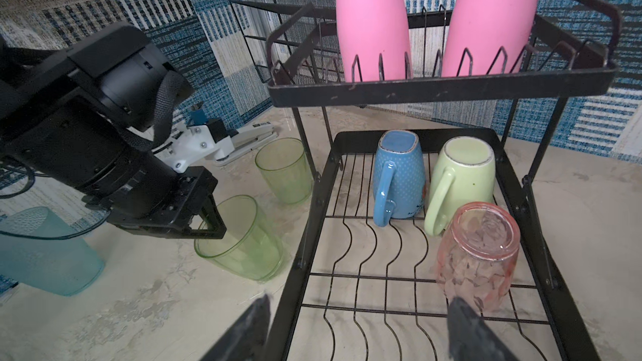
Q: Do you know how far the fingertips are from the blue mug at x=399, y=177? No need to be exact. Answer in a sentence.
A: The gap from the gripper tips to the blue mug at x=399, y=177 is around 27 centimeters.
Q: Do you know how far the fingertips are from the pale-green mug at x=462, y=175? No need to be exact. Answer in a sentence.
A: The gap from the gripper tips to the pale-green mug at x=462, y=175 is around 25 centimeters.
Q: Do you know how far the fingertips are from the dish rack at x=341, y=215? No need to be exact. Answer in a sentence.
A: The gap from the gripper tips to the dish rack at x=341, y=215 is around 32 centimeters.
